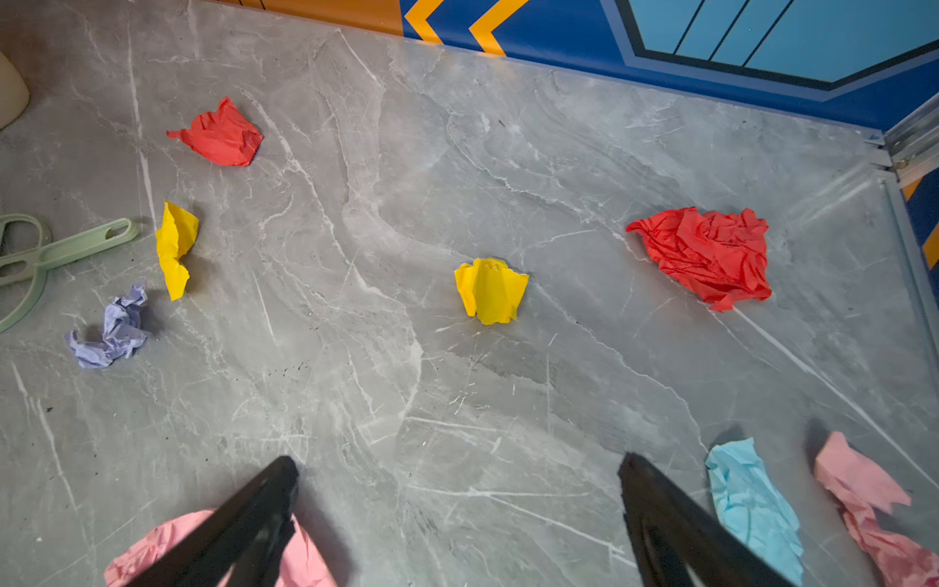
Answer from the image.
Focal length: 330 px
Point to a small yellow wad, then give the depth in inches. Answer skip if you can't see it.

(490, 290), 10.0 inches

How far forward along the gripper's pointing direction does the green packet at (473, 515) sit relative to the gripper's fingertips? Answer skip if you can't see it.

skip

